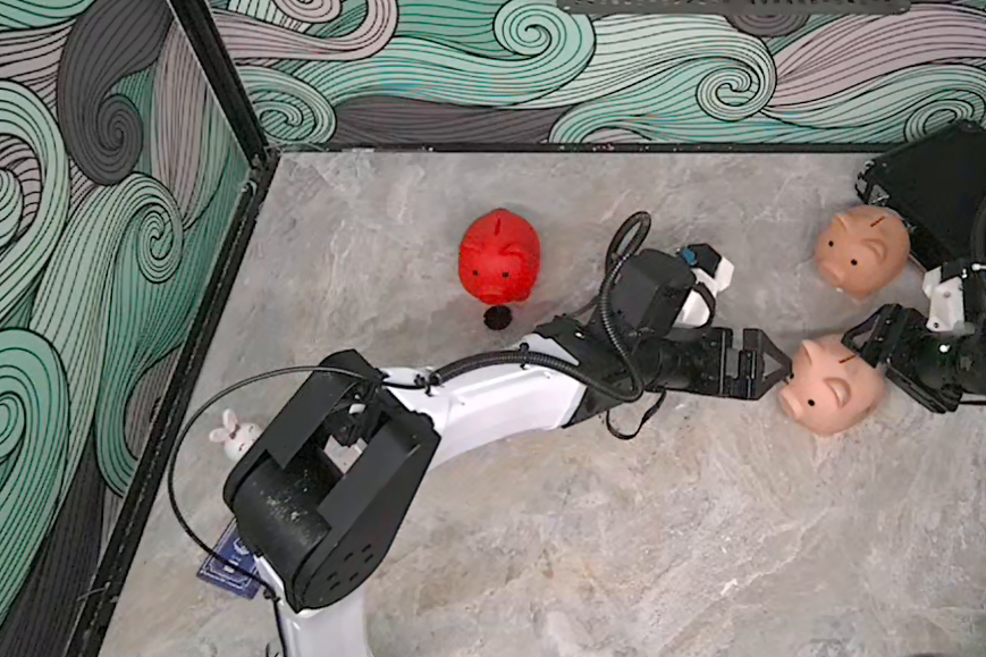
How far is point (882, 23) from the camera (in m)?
1.119
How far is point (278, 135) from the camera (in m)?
1.262
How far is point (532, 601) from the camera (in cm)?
82.8
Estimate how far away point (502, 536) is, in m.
0.869
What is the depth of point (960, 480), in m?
0.910
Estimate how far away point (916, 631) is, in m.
0.813
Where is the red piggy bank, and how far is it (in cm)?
(500, 261), 100.3 cm
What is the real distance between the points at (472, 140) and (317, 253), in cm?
28.8
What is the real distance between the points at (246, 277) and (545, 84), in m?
0.481
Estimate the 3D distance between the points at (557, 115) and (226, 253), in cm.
51.5
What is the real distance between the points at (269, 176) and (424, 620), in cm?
67.7
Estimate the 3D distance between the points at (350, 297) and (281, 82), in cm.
35.5
